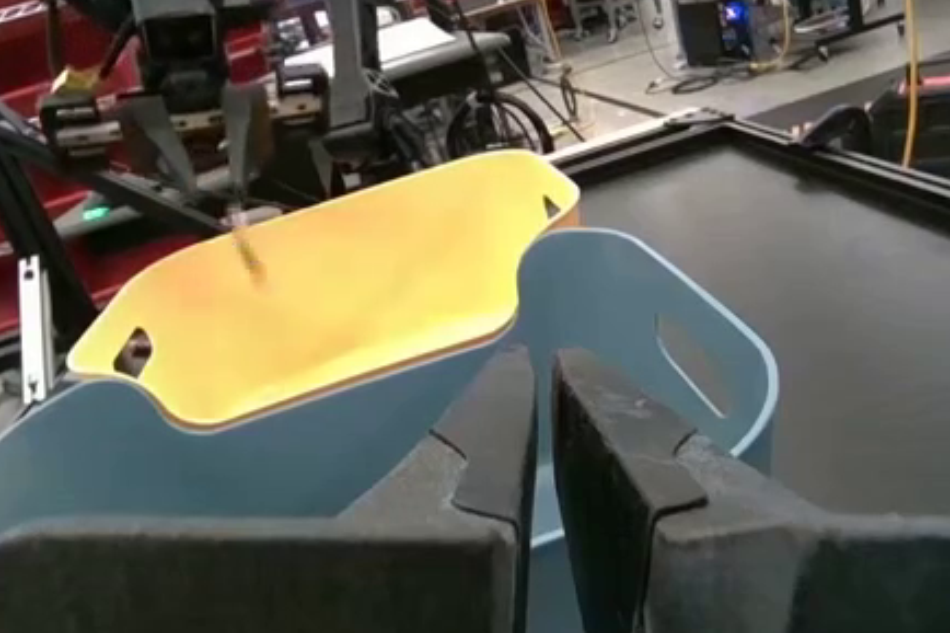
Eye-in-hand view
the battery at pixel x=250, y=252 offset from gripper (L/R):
Left 17.1 centimetres
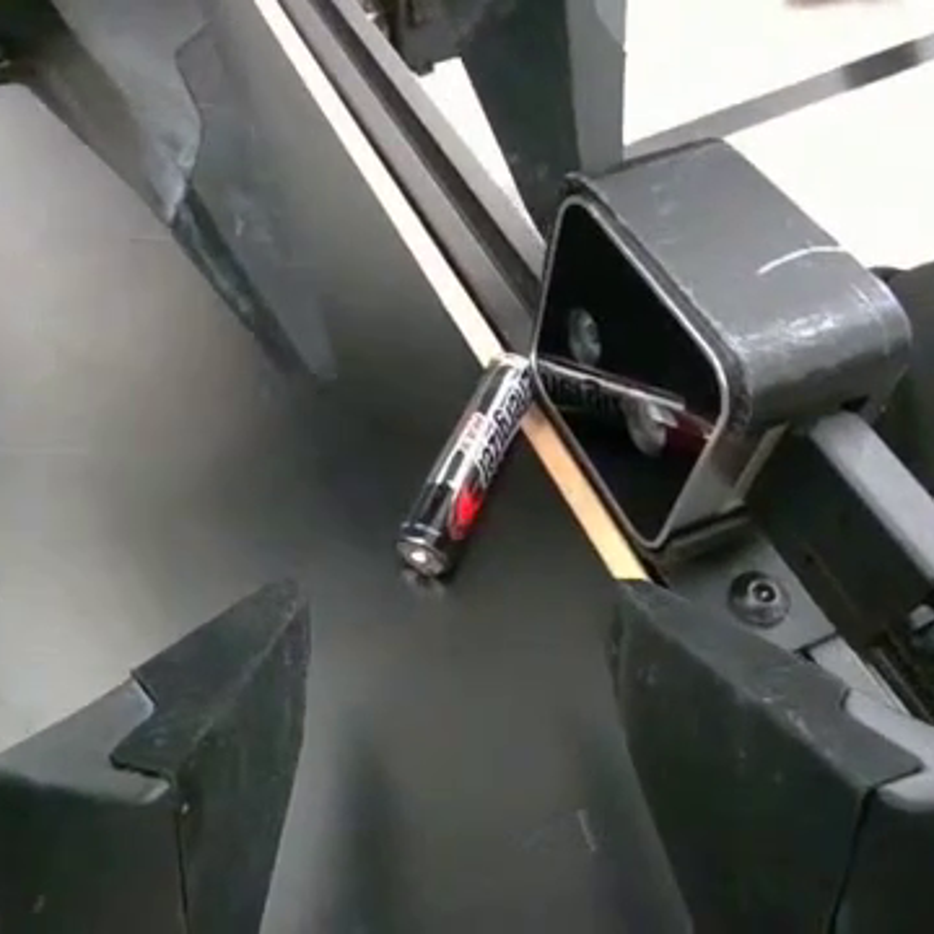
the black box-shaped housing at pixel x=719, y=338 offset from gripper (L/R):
Right 2.8 centimetres
